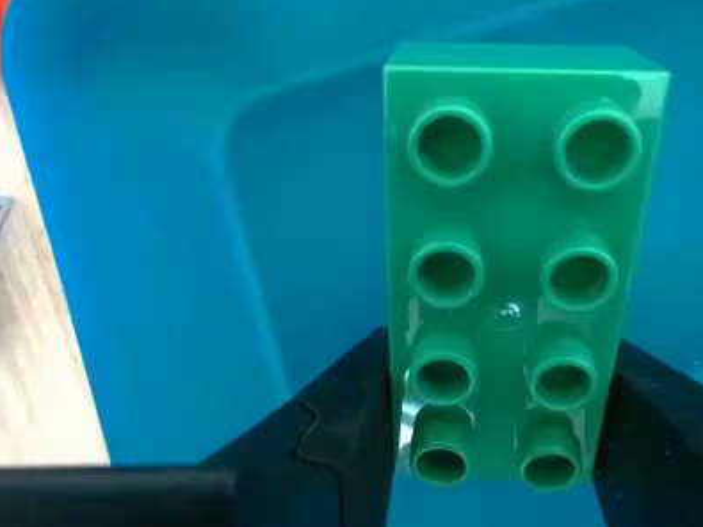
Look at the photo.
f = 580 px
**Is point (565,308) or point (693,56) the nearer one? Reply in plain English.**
Point (565,308) is closest.

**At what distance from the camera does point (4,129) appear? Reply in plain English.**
Close to 17.4 cm.

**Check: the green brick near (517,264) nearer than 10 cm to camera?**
yes

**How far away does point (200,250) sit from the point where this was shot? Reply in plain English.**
14.0 cm.

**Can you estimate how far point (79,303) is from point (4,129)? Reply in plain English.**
The distance is about 9.8 cm.

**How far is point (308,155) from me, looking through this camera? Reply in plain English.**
I'd estimate 15.8 cm.

